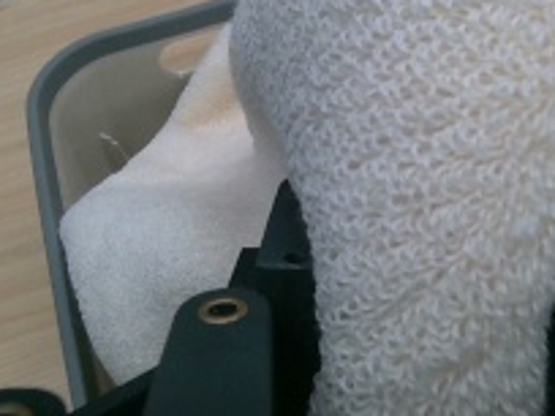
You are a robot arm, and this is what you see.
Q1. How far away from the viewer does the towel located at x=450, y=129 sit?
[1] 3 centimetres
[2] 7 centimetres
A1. 2

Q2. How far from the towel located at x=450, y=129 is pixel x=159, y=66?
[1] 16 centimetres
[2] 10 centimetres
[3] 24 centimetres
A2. 3

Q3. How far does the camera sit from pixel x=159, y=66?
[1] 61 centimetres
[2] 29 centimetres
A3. 2

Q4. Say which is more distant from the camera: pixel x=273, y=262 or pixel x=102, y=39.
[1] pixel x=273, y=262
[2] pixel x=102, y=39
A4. 2

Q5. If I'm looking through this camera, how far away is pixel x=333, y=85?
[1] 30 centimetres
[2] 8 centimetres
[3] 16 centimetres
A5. 2

